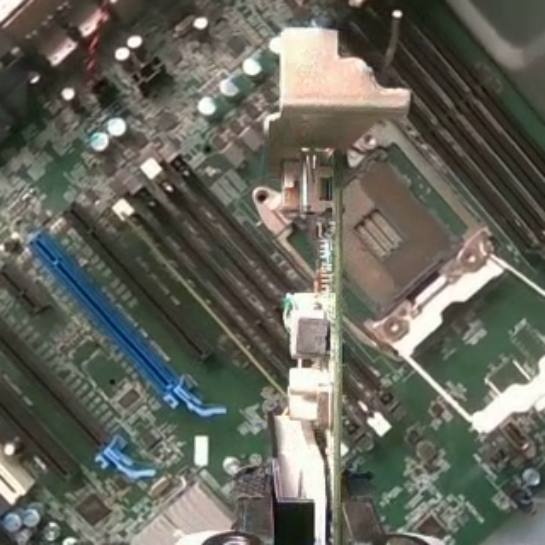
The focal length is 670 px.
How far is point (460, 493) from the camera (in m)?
0.32
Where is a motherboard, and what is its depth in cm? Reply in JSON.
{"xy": [75, 343], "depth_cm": 30.5}
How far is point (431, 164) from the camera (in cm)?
30.6
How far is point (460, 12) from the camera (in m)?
0.30
